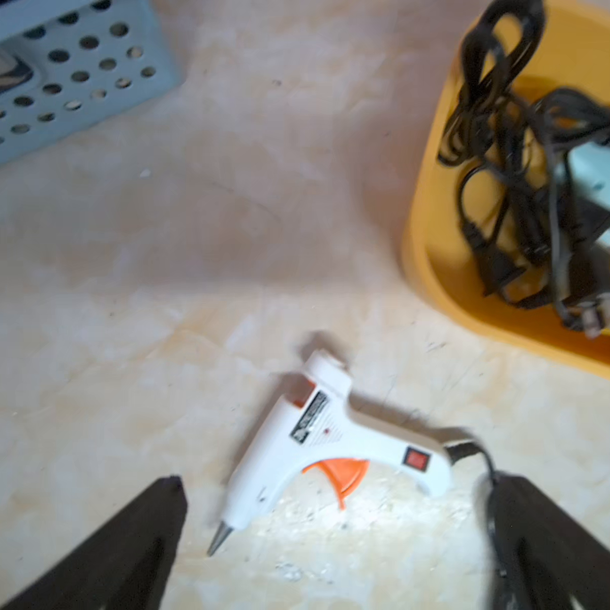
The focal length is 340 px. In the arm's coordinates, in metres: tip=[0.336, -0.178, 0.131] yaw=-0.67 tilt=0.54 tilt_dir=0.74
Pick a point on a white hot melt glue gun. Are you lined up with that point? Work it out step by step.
White hot melt glue gun: pixel (313, 433)
Going straight down, the gripper lands at: (320, 407)
Gap right in the picture ≈ -0.003 m
Gap up in the picture ≈ -0.014 m
Picture right, in the arm's axes = (cos(yaw), sin(yaw)) = (cos(-0.67), sin(-0.67)) = (0.784, -0.621)
Picture up, in the arm's axes = (-sin(yaw), cos(yaw)) = (0.621, 0.784)
Move = gap right · picture right + gap up · picture up = -0.003 · (0.784, -0.621) + (-0.014) · (0.621, 0.784) = (-0.011, -0.009) m
Target = tip + move = (0.336, -0.178) + (-0.011, -0.009) = (0.325, -0.187) m
Length of the move = √((-0.011)² + (-0.009)²) = 0.014 m
Lined up (within 0.02 m)? 0.014 < 0.02, so yes
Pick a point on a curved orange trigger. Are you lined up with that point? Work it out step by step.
Curved orange trigger: pixel (344, 471)
Going straight down, the gripper lands at: (320, 407)
Gap right in the picture ≈ 0.015 m
Gap up in the picture ≈ -0.039 m
Picture right, in the arm's axes = (cos(yaw), sin(yaw)) = (cos(-0.67), sin(-0.67)) = (0.784, -0.621)
Picture up, in the arm's axes = (-sin(yaw), cos(yaw)) = (0.621, 0.784)
Move = gap right · picture right + gap up · picture up = 0.015 · (0.784, -0.621) + (-0.039) · (0.621, 0.784) = (-0.012, -0.040) m
Target = tip + move = (0.336, -0.178) + (-0.012, -0.040) = (0.324, -0.218) m
Length of the move = √((-0.012)² + (-0.040)²) = 0.042 m
Lined up (within 0.02 m)? 0.042 ≥ 0.02, so no
